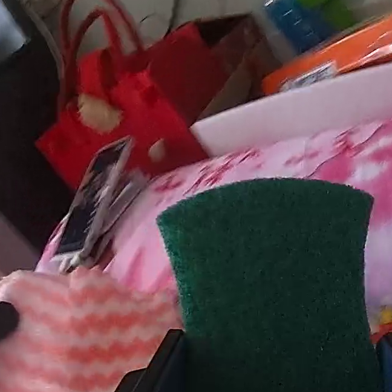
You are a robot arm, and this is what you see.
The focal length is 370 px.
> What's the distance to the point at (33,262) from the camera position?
~647 mm
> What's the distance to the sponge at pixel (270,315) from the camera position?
~98 mm
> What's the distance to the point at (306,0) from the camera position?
~487 mm
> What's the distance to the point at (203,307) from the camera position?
~107 mm
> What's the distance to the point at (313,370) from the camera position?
~91 mm
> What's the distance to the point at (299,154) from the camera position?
~320 mm
